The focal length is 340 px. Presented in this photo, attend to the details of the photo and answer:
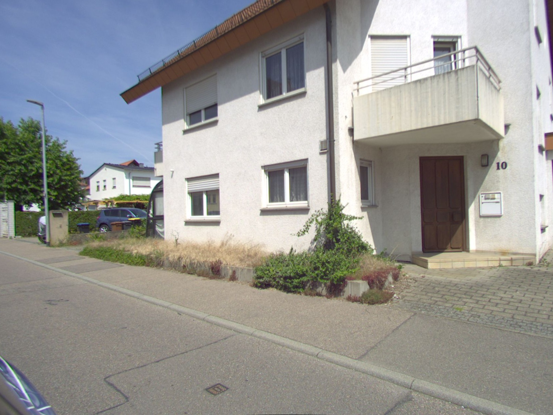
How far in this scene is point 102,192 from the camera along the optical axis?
49.0 meters

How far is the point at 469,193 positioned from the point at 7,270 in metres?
12.3

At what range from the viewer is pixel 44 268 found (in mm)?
10050

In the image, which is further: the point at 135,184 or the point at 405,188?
the point at 135,184

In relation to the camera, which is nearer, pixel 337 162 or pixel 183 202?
pixel 337 162

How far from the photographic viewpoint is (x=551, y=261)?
21.5 ft

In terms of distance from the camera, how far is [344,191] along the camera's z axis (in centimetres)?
683

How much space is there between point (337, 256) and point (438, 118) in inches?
116

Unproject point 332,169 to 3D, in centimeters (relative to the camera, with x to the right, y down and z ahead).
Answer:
(111, -73, 675)

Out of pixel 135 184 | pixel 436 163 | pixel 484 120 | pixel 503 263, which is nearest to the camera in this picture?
pixel 484 120

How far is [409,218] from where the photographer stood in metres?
7.57

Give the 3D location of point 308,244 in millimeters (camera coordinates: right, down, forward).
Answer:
(683, 757, 7295)

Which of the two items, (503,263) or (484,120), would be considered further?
(503,263)

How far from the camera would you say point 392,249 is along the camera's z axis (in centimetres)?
786

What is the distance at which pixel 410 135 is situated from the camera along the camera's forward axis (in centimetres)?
692

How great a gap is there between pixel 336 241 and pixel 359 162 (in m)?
1.87

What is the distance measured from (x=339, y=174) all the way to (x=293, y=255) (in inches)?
78.3

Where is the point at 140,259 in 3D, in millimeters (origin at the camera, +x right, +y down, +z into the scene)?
(-3765, 1397, 9737)

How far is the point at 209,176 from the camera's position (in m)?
9.77

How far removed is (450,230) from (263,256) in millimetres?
4243

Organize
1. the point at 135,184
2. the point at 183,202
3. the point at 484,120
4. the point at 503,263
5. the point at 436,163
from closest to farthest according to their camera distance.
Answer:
the point at 484,120
the point at 503,263
the point at 436,163
the point at 183,202
the point at 135,184

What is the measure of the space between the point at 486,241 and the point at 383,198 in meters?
2.37

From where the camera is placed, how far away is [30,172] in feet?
81.4
